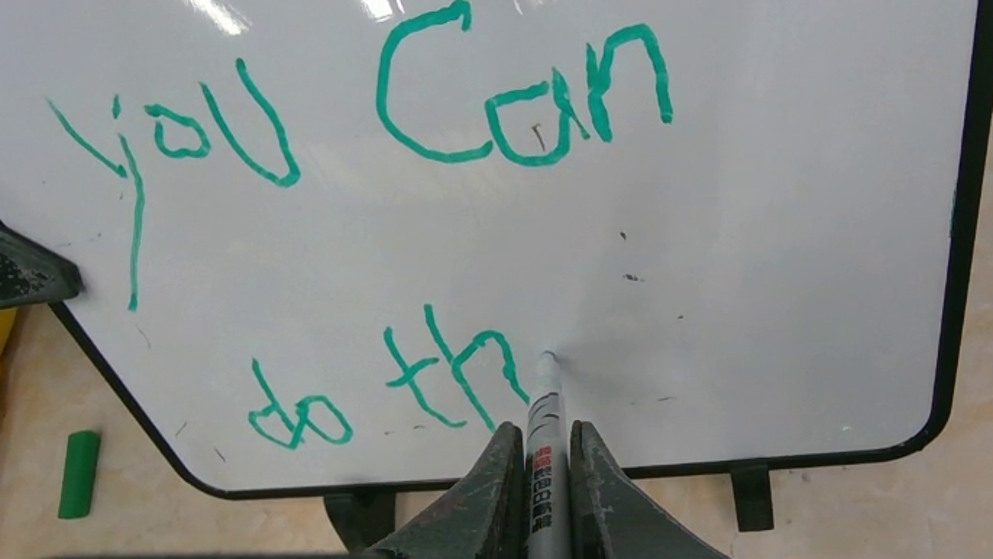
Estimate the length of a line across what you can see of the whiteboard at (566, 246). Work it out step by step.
Real span ≈ 28.2 cm
Opposite edges: (47, 246), (954, 246)
Apparent span = 954 − 47 = 907 px
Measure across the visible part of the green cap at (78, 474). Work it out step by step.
Real span ≈ 4.2 cm
Opposite edges: (73, 517), (85, 431)
Apparent span = √((85 − 73)² + (517 − 431)²) = 87 px
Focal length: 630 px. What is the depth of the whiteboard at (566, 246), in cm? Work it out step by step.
Distance = focal length × real span ÷ apparent span = 630 × 28.2 ÷ 907 = 19.6 cm
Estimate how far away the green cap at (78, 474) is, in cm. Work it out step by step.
Distance = focal length × real span ÷ apparent span = 630 × 4.2 ÷ 87 = 30.4 cm
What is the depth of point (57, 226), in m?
0.202
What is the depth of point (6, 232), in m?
0.205
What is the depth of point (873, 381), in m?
0.196
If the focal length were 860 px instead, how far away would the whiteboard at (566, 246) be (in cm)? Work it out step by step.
Distance = focal length × real span ÷ apparent span = 860 × 28.2 ÷ 907 = 26.7 cm
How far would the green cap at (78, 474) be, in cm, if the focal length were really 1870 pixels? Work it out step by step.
Distance = focal length × real span ÷ apparent span = 1870 × 4.2 ÷ 87 = 90.3 cm
